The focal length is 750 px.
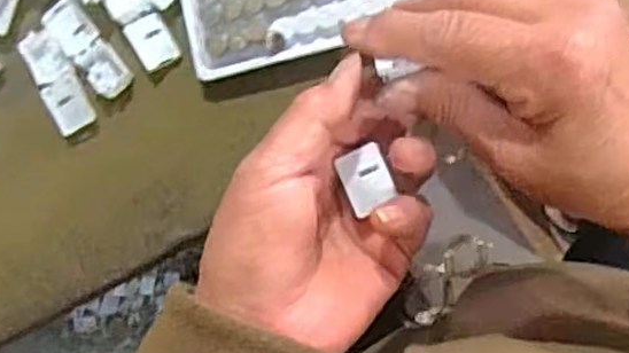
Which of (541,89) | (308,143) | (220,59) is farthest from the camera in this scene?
(220,59)

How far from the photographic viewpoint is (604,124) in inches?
9.73

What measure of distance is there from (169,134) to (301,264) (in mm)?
143

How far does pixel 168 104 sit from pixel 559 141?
0.216 metres

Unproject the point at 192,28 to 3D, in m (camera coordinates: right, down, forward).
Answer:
(-0.060, -0.075, 0.383)

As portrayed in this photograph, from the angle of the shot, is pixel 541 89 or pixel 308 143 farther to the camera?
pixel 308 143

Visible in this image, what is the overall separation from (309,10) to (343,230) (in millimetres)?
122

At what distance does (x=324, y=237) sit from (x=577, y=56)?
124 mm

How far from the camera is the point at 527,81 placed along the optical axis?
0.246 m

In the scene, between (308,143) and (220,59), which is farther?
(220,59)

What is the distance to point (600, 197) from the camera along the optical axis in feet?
0.863

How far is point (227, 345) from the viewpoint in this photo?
267 mm

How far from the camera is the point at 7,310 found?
411mm

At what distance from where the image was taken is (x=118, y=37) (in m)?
0.394

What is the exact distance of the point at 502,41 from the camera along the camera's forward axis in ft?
0.809

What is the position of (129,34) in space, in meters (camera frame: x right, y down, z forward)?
(-0.094, -0.072, 0.392)

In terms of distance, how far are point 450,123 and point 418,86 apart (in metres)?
0.018

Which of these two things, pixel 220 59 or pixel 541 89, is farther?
pixel 220 59

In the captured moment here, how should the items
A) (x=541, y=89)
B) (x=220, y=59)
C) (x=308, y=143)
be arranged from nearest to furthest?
(x=541, y=89) < (x=308, y=143) < (x=220, y=59)

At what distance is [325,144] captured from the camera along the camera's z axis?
28.2cm

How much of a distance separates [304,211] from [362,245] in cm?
4.1

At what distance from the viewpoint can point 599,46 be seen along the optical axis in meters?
0.241

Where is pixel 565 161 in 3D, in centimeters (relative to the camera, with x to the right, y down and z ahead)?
(8.9, -0.5, 25.6)
